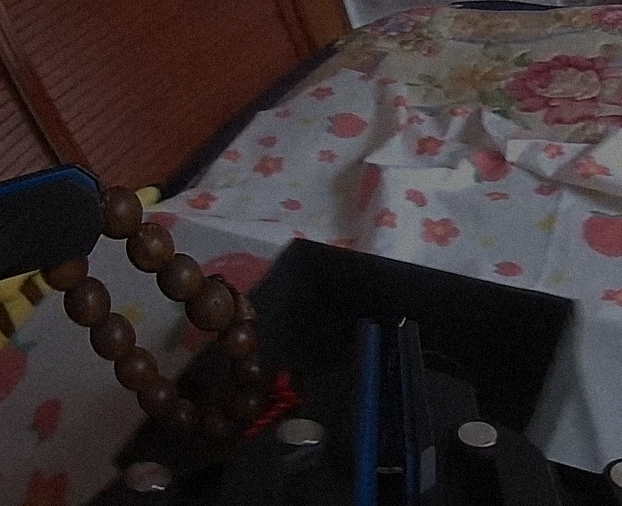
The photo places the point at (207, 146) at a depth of 1025 millimetres.
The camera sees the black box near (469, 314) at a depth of 168 millimetres.
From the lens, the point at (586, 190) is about 581 millimetres away.
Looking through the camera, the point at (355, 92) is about 982 millimetres away.
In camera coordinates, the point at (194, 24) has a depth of 991 millimetres.
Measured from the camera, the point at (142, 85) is 930 millimetres away.
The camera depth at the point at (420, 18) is 1186 millimetres.
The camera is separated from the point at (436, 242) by 619 millimetres.
